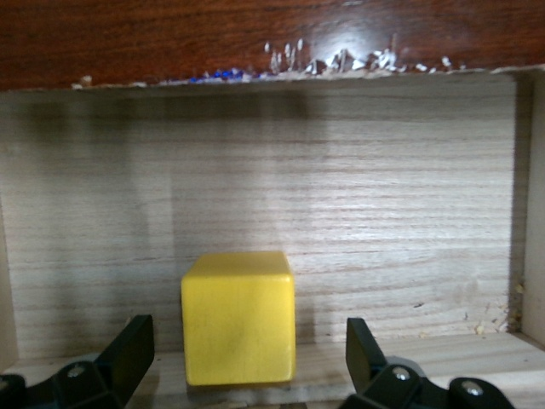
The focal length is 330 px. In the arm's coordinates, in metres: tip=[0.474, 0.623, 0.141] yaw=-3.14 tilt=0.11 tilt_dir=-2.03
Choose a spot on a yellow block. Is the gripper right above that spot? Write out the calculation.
Yellow block: pixel (238, 318)
Going straight down, the gripper lands at: (252, 325)
Gap right in the image ≈ -0.006 m
Gap up in the image ≈ 0.009 m
Image right, in the arm's axes = (cos(yaw), sin(yaw)) = (cos(-3.14), sin(-3.14)) = (-1.000, -0.002)
Image up, in the arm's axes = (-sin(yaw), cos(yaw)) = (0.002, -1.000)
Move = gap right × image right + gap up × image up = -0.006 × (-1.000, -0.002) + 0.009 × (0.002, -1.000) = (0.006, -0.009) m
New position = tip + move = (0.474, 0.623) + (0.006, -0.009) = (0.480, 0.614) m
Distance to move = √(0.006² + (-0.009)²) = 0.011 m
Lined up (within 0.02 m)? 0.011 < 0.02, so yes
